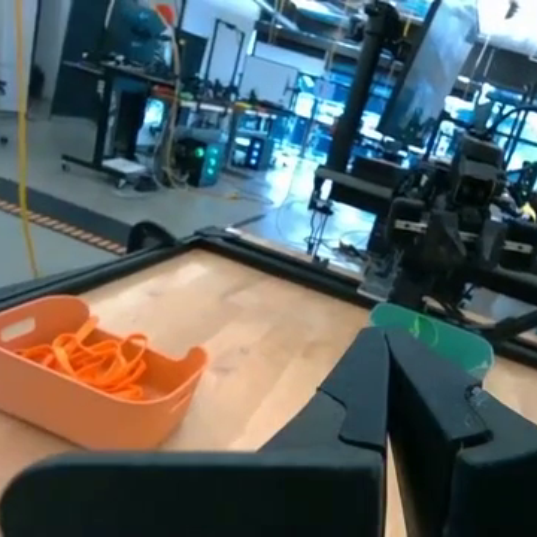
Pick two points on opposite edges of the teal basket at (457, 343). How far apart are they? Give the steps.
Real span ~ 15.8 cm
Edge pixels: (377, 306), (490, 363)
Span in pixels = sqrt((490 - 377)**2 + (363 - 306)**2) = 127 px
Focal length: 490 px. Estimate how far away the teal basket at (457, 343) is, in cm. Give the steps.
Distance = focal length * real span / span in pixels = 490 * 15.8 / 127 = 61.0 cm
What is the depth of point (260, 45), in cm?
467.3
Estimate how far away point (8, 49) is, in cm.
428.6
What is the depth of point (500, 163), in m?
0.62
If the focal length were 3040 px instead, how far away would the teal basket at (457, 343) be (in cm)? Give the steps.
Distance = focal length * real span / span in pixels = 3040 * 15.8 / 127 = 378.2 cm
